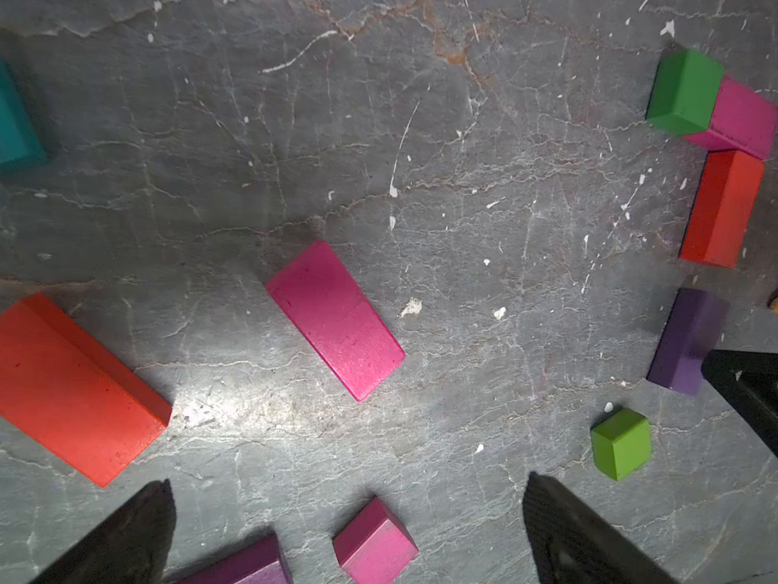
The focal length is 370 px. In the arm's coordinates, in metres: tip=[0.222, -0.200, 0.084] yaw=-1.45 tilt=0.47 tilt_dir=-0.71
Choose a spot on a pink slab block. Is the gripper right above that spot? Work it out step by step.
Pink slab block: at (313, 289)
Where the gripper would land: (293, 394)
Error right in the image ≈ 0.006 m
Error up in the image ≈ 0.046 m
Image right, in the arm's axes = (cos(yaw), sin(yaw)) = (cos(-1.45), sin(-1.45)) = (0.121, -0.993)
Image up, in the arm's axes = (-sin(yaw), cos(yaw)) = (0.993, 0.121)
Move = error right * image right + error up * image up = 0.006 * (0.121, -0.993) + 0.046 * (0.993, 0.121) = (0.046, 0.000) m
New position = tip + move = (0.222, -0.200) + (0.046, 0.000) = (0.268, -0.200) m
Distance to move = sqrt(0.046^2 + 0.000^2) = 0.046 m
Lined up (within 0.02 m)? 0.046 >= 0.02, so no
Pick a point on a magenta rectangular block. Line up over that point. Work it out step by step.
Magenta rectangular block: at (375, 549)
Where the gripper would land: (293, 394)
Error right in the image ≈ 0.034 m
Error up in the image ≈ -0.072 m
Image right, in the arm's axes = (cos(yaw), sin(yaw)) = (cos(-1.45), sin(-1.45)) = (0.121, -0.993)
Image up, in the arm's axes = (-sin(yaw), cos(yaw)) = (0.993, 0.121)
Move = error right * image right + error up * image up = 0.034 * (0.121, -0.993) + (-0.072) * (0.993, 0.121) = (-0.067, -0.042) m
New position = tip + move = (0.222, -0.200) + (-0.067, -0.042) = (0.155, -0.242) m
Distance to move = sqrt((-0.067)^2 + (-0.042)^2) = 0.079 m
Lined up before the move (within 0.02 m)? 0.079 >= 0.02, so no
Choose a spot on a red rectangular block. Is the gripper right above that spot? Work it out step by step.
Red rectangular block: at (35, 369)
Where the gripper would land: (293, 394)
Error right in the image ≈ -0.084 m
Error up in the image ≈ 0.026 m
Image right, in the arm's axes = (cos(yaw), sin(yaw)) = (cos(-1.45), sin(-1.45)) = (0.121, -0.993)
Image up, in the arm's axes = (-sin(yaw), cos(yaw)) = (0.993, 0.121)
Move = error right * image right + error up * image up = -0.084 * (0.121, -0.993) + 0.026 * (0.993, 0.121) = (0.016, 0.087) m
New position = tip + move = (0.222, -0.200) + (0.016, 0.087) = (0.238, -0.113) m
Distance to move = sqrt(0.016^2 + 0.087^2) = 0.088 m
Lined up (within 0.02 m)? 0.088 >= 0.02, so no
